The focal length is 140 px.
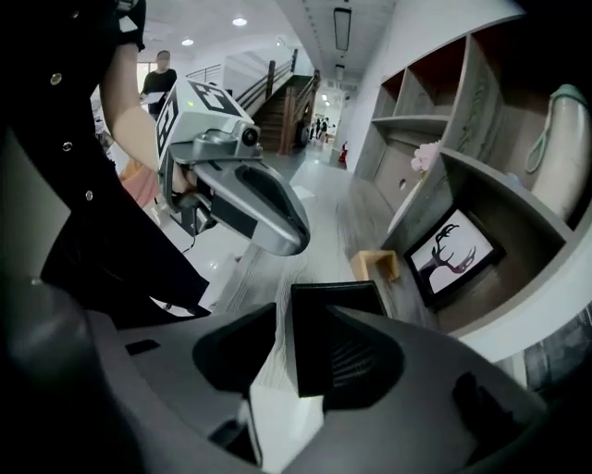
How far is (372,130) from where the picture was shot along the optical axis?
59.5 centimetres

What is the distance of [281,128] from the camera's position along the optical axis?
93.51 inches

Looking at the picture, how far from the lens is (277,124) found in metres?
2.351

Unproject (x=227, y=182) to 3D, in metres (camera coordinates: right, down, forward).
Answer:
(-0.054, -0.040, 0.093)

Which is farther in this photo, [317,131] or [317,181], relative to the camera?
[317,131]

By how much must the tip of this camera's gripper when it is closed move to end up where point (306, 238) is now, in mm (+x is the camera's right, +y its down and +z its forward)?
(12, -52, 3)

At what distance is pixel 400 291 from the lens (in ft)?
0.852

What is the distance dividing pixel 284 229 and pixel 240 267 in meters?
0.194

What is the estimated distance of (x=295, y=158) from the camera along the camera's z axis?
2.613m

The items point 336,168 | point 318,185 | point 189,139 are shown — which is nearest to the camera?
point 189,139

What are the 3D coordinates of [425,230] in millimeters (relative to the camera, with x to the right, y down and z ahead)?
(314, -14, 282)

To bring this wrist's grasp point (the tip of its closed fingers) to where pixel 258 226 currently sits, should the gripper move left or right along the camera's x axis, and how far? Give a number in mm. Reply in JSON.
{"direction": "left", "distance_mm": 22}

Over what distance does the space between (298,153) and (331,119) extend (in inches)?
94.15

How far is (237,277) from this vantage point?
0.234m

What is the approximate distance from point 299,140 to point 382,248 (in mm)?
3963

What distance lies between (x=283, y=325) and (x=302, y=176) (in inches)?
23.77

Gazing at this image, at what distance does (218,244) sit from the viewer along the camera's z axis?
116.9cm

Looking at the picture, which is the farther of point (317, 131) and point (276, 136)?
point (317, 131)

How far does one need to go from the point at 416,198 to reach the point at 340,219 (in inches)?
8.45

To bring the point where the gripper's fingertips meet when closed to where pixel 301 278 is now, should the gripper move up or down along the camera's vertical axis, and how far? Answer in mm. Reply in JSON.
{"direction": "down", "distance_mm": 25}

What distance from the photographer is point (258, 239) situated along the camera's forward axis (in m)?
0.100

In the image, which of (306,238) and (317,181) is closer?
(306,238)

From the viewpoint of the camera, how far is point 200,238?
1.184 meters

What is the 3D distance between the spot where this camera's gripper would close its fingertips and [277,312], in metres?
0.121

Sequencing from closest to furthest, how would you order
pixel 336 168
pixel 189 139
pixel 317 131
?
pixel 189 139 → pixel 336 168 → pixel 317 131

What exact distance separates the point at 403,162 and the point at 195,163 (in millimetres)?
710

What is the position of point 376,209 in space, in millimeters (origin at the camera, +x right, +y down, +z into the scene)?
(305, -107, 507)
